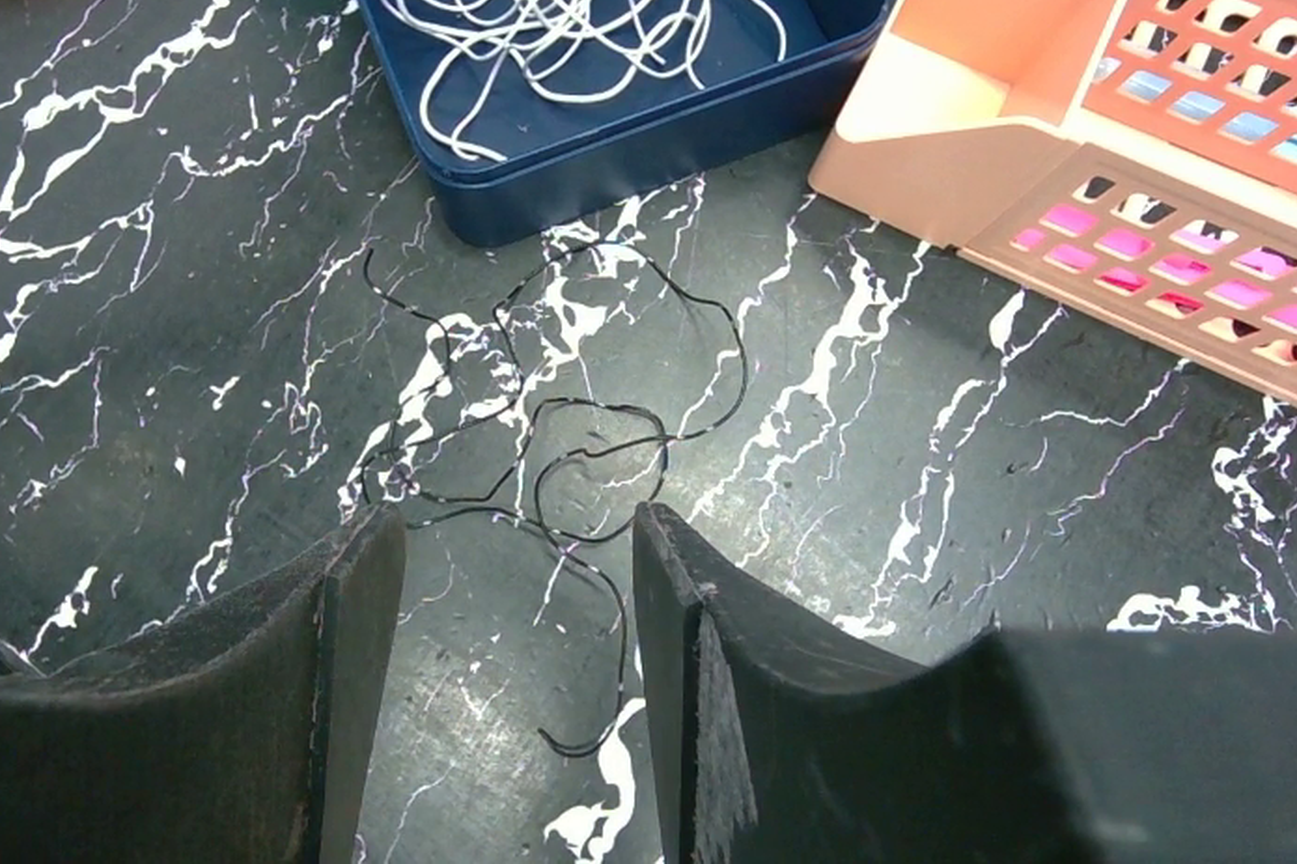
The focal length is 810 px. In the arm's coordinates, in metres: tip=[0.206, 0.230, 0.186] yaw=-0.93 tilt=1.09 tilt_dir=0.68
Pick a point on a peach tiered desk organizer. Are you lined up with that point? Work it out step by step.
Peach tiered desk organizer: pixel (1189, 135)
Where the gripper would land if lowered straight down: (562, 565)
Offset right in the image ~ 0.257 m
Offset up in the image ~ 0.167 m
Image right, in the arm's axes = (cos(yaw), sin(yaw)) = (cos(-0.93), sin(-0.93)) = (0.598, -0.802)
Image up, in the arm's axes = (-sin(yaw), cos(yaw)) = (0.802, 0.598)
Move = offset right * image right + offset up * image up = 0.257 * (0.598, -0.802) + 0.167 * (0.802, 0.598) = (0.288, -0.106) m
Goal = tip + move = (0.206, 0.230) + (0.288, -0.106) = (0.494, 0.124) m
Distance to move = sqrt(0.288**2 + (-0.106)**2) = 0.307 m
Lined up (within 0.02 m)? 0.307 >= 0.02, so no
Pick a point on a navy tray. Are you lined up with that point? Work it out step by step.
Navy tray: pixel (596, 153)
Where the gripper would land if lowered straight down: (562, 565)
Offset right in the image ~ 0.017 m
Offset up in the image ~ 0.147 m
Image right, in the arm's axes = (cos(yaw), sin(yaw)) = (cos(-0.93), sin(-0.93)) = (0.598, -0.802)
Image up, in the arm's axes = (-sin(yaw), cos(yaw)) = (0.802, 0.598)
Move = offset right * image right + offset up * image up = 0.017 * (0.598, -0.802) + 0.147 * (0.802, 0.598) = (0.128, 0.074) m
Goal = tip + move = (0.206, 0.230) + (0.128, 0.074) = (0.334, 0.304) m
Distance to move = sqrt(0.128**2 + 0.074**2) = 0.148 m
Lined up (within 0.02 m)? 0.148 >= 0.02, so no
